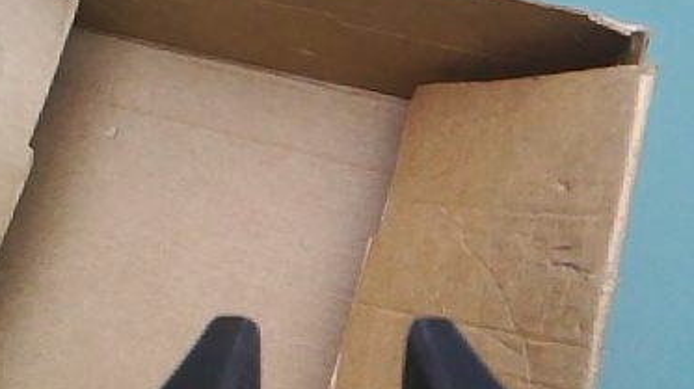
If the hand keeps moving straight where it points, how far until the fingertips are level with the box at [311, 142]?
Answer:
25.5 cm
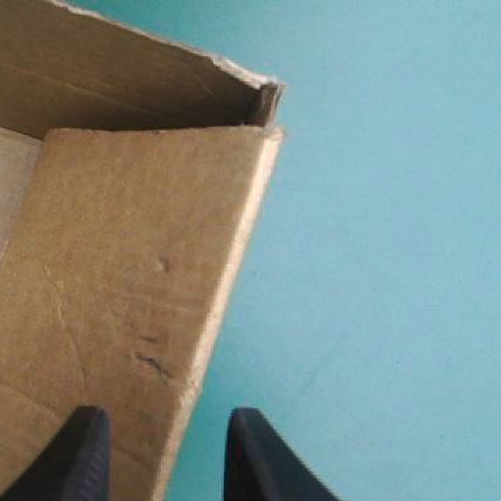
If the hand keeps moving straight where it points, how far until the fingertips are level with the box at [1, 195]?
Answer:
13.4 cm
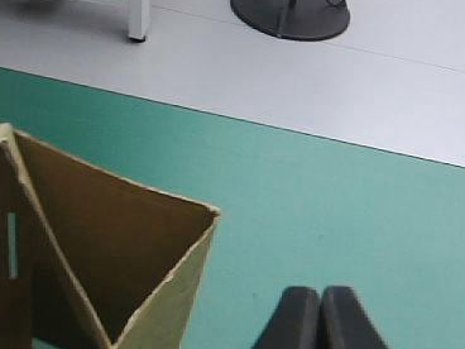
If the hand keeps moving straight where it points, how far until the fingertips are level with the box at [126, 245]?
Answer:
21.7 cm
